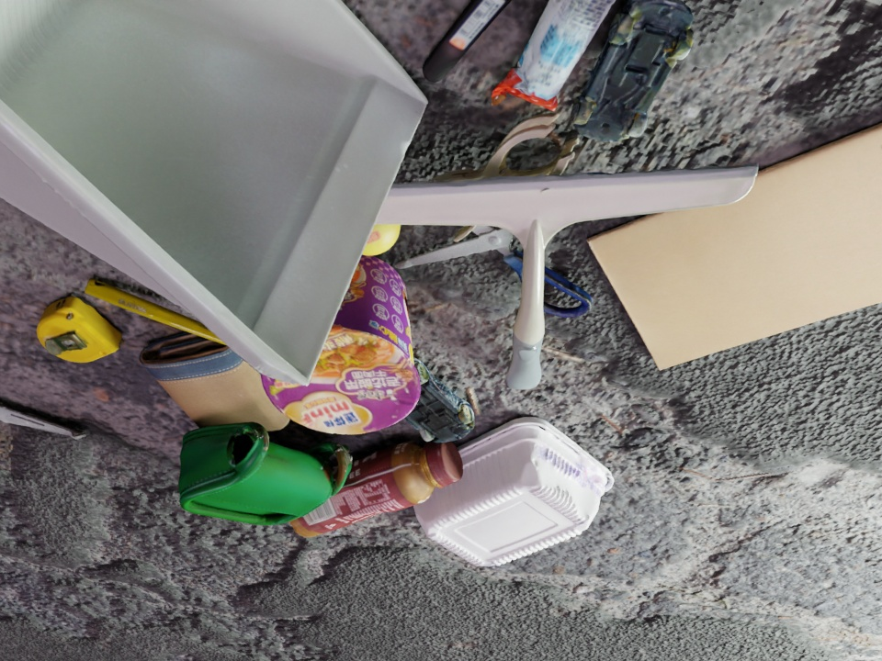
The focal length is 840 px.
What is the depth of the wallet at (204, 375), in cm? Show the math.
Opposite edges: (171, 334), (269, 430)
Real size ≈ 11.7 cm
Apparent size = √((269 - 171)² + (430 - 334)²) = 137 px
Depth = focal length · real size / apparent size = 840 · 11.7 / 137 = 71.7 cm
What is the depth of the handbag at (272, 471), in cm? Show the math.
Opposite edges: (180, 454), (346, 481)
Real size ≈ 14.8 cm
Apparent size = √((346 - 180)² + (481 - 454)²) = 168 px
Depth = focal length · real size / apparent size = 840 · 14.8 / 168 = 74.0 cm
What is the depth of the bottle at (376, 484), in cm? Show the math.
Opposite edges: (290, 522), (462, 468)
Real size ≈ 16.8 cm
Apparent size = √((462 - 290)² + (522 - 468)²) = 180 px
Depth = focal length · real size / apparent size = 840 · 16.8 / 180 = 78.4 cm
